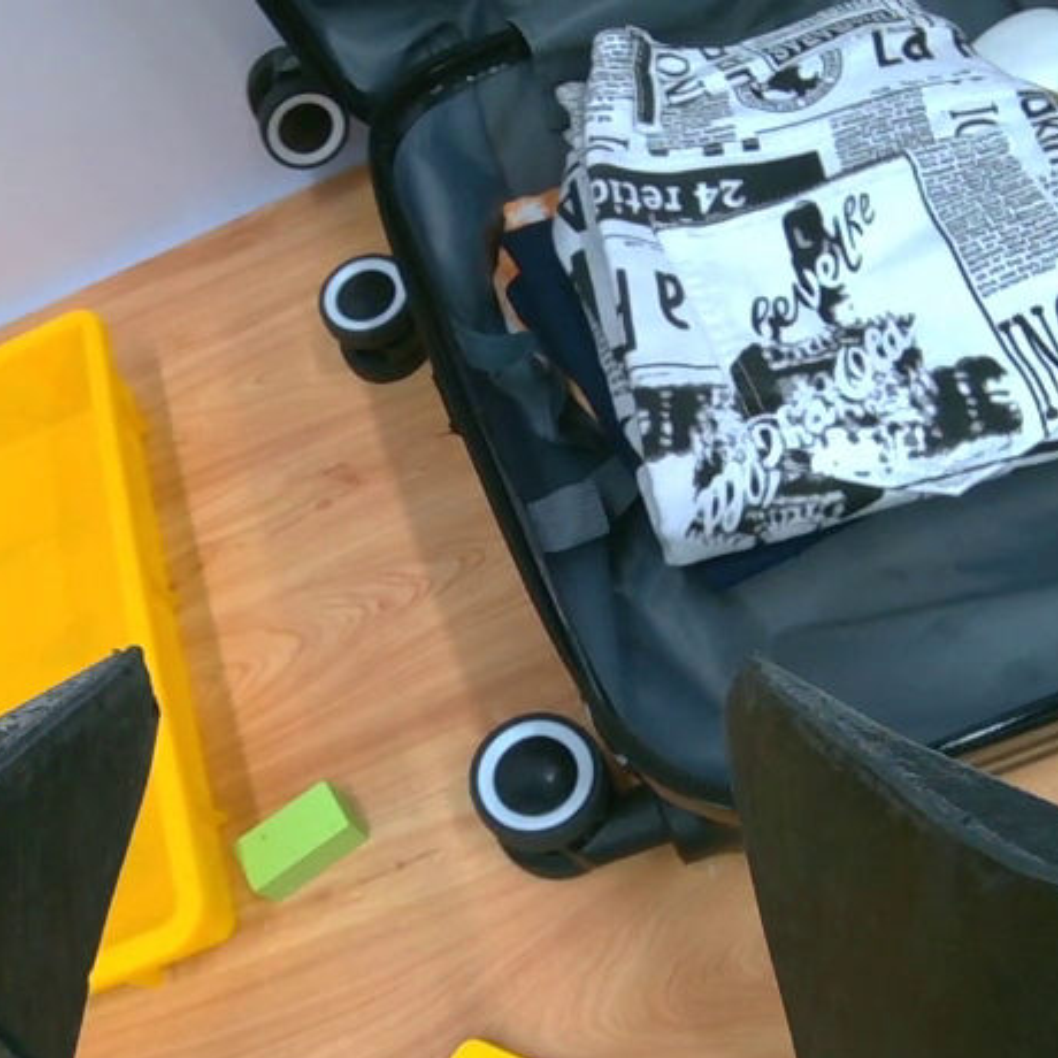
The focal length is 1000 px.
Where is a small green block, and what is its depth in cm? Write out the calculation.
Pixel: (311, 833)
Opposite edges: (246, 879), (347, 807)
Size in pixels = √((347 − 246)² + (879 − 807)²) = 124 px
True size ≈ 5.2 cm
Depth = focal length × true size / size in pixels = 1000 × 5.2 / 124 = 41.9 cm
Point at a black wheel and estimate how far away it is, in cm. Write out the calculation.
Pixel: (541, 783)
Opposite edges: (490, 735), (589, 834)
Size in pixels = √((589 − 490)² + (834 − 735)²) = 140 px
True size ≈ 5.3 cm
Depth = focal length × true size / size in pixels = 1000 × 5.3 / 140 = 37.9 cm
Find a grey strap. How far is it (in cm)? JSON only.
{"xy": [576, 511], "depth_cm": 37.6}
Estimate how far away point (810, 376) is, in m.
0.373
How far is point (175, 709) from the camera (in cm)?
44.9
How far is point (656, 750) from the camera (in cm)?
31.7
